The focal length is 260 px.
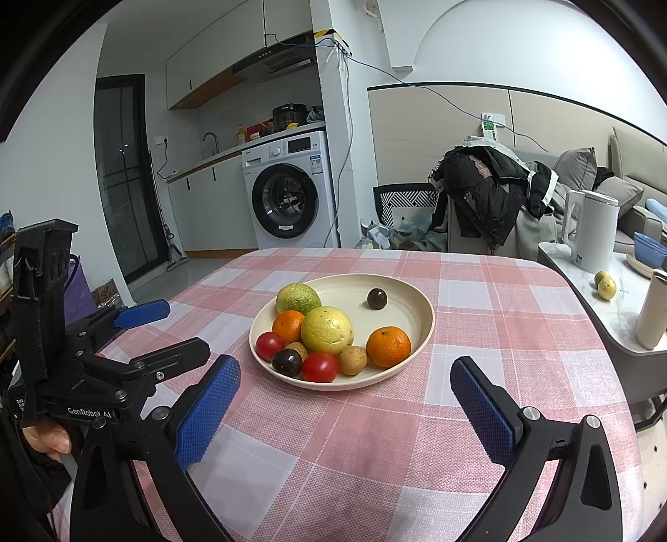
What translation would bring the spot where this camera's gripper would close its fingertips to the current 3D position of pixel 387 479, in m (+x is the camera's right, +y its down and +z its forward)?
(0.030, 0.105, 0.020)

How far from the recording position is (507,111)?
4.605ft

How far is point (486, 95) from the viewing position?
4.598 ft

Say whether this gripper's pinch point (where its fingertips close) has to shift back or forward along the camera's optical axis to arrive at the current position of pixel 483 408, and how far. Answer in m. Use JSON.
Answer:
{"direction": "back", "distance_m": 0.055}

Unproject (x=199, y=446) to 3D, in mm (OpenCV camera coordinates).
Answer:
(-48, 51, 61)

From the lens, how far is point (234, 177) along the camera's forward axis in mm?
1966

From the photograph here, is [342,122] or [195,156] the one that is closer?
[342,122]

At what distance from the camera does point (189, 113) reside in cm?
229.2

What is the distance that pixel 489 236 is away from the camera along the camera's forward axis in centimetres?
108.4

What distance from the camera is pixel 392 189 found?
6.797 ft

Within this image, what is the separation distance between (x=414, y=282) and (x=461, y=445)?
0.282 meters

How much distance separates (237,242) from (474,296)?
2.349m

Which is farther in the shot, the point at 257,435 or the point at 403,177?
the point at 403,177

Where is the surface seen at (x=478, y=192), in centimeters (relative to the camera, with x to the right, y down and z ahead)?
(61.6, -44.2, 101.2)

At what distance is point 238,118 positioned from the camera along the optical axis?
2253mm

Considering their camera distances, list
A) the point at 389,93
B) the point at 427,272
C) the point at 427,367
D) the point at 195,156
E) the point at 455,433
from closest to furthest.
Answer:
the point at 455,433, the point at 427,367, the point at 427,272, the point at 389,93, the point at 195,156

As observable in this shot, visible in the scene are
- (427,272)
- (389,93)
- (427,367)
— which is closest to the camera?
(427,367)

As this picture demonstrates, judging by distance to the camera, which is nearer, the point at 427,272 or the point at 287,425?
the point at 287,425

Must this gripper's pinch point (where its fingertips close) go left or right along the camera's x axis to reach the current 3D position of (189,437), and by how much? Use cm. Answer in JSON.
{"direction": "left", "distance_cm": 4.9}

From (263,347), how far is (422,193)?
2.078m

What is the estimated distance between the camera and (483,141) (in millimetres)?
1129

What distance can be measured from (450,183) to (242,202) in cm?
172.6

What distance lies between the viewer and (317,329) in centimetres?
23.6

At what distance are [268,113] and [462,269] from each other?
2.671m

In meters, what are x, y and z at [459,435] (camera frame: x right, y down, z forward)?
(0.093, 0.121, 0.169)

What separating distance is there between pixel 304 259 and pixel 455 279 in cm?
32.5

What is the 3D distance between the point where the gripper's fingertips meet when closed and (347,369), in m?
0.104
